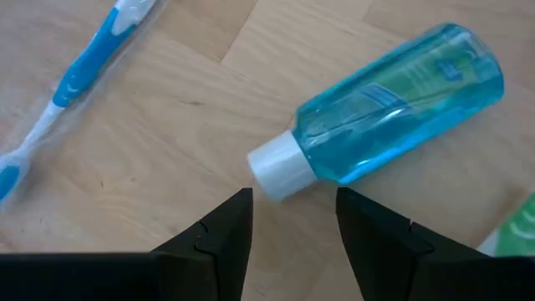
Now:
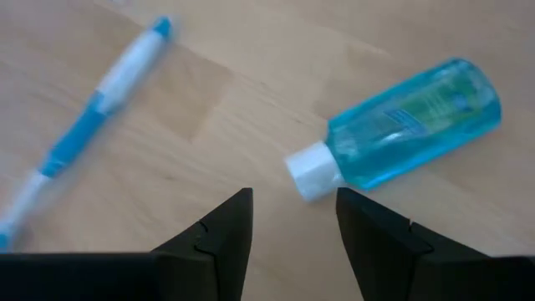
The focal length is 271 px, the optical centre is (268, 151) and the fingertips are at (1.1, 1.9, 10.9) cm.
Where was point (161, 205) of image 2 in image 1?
[187, 133]
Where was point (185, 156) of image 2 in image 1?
[214, 79]
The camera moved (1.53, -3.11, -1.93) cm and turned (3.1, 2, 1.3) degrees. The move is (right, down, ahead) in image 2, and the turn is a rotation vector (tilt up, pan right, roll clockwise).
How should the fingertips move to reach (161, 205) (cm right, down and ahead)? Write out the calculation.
In image 1: (187, 133)
Lens distortion: small
With the camera's turn undone = (187, 133) rotated by (-3.1, -2, -1.3) degrees = (177, 150)
Shift in y = 150 − 205 = -55 px
Pixels from centre = 150 − 151 = -1 px
Depth = (focal length × move down − pixels from centre × move ahead) ÷ shift = (271 × (-3.11) − (-1) × (-1.93)) ÷ (-55) = (-842.81 − 1.93) ÷ (-55) = -844.74 ÷ (-55) = 15.4 cm
Right of the camera = (x − centre x) × depth ÷ focal length = (161 − 268) × 15.4 ÷ 271 = -6.1 cm
Down from the camera = (y − centre y) × depth ÷ focal length = (205 − 151) × 15.4 ÷ 271 = 3.1 cm
From the fingertips = (right, down, depth) − fingertips = (-6.1, 3.1, 15.4) − (1.1, 1.9, 10.9) = (-7.2, 1.2, 4.5) cm
If I closed now, would that point be between the fingertips? no
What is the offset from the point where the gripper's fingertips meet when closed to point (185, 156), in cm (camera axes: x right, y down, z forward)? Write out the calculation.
In image 1: (214, 79)
Lens distortion: small
With the camera's turn undone = (214, 79) rotated by (-3.1, -2, -1.3) degrees = (203, 95)
Shift in y = 95 − 156 = -61 px
Pixels from centre = 95 − 151 = -56 px
Depth = (focal length × move down − pixels from centre × move ahead) ÷ shift = (271 × (-3.11) − (-56) × (-1.93)) ÷ (-61) = (-842.81 − 108.08) ÷ (-61) = -950.89 ÷ (-61) = 15.6 cm
Right of the camera = (x − centre x) × depth ÷ focal length = (185 − 268) × 15.6 ÷ 271 = -4.8 cm
Down from the camera = (y − centre y) × depth ÷ focal length = (156 − 151) × 15.6 ÷ 271 = 0.3 cm
From the fingertips = (right, down, depth) − fingertips = (-4.8, 0.3, 15.6) − (1.1, 1.9, 10.9) = (-5.9, -1.6, 4.7) cm
If I closed now, would that point be between the fingertips? no
